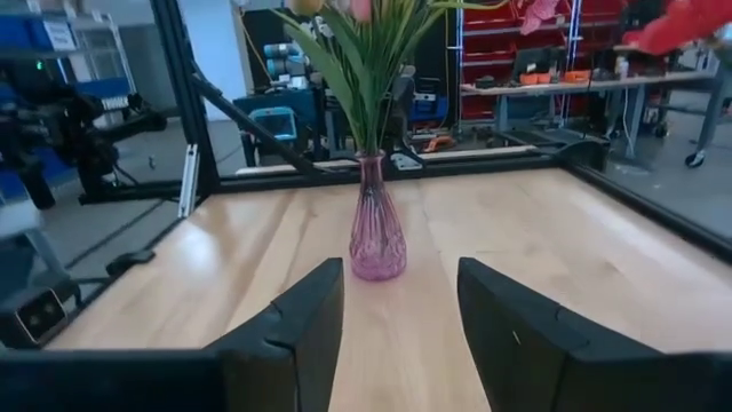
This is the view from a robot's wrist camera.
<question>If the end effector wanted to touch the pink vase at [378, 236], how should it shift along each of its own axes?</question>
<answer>0.1 centimetres to the right / 12.5 centimetres down / 29.1 centimetres forward</answer>
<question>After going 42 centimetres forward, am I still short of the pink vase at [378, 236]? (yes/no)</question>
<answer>no</answer>
